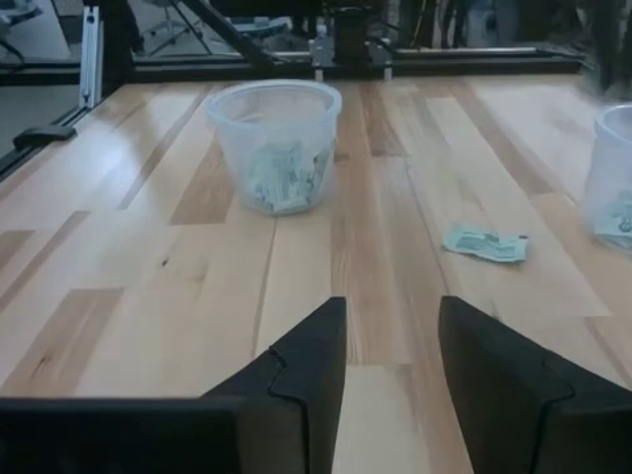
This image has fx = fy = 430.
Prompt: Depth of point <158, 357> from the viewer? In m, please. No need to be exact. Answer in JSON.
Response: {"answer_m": 0.25}

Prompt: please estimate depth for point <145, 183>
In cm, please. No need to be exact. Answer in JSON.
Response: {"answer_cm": 43}

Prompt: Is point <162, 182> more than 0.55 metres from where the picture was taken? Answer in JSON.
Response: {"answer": false}

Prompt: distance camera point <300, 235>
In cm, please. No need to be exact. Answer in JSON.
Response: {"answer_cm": 34}

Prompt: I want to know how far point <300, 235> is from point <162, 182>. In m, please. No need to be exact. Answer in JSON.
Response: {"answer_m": 0.17}

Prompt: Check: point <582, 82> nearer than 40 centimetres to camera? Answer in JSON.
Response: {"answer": false}

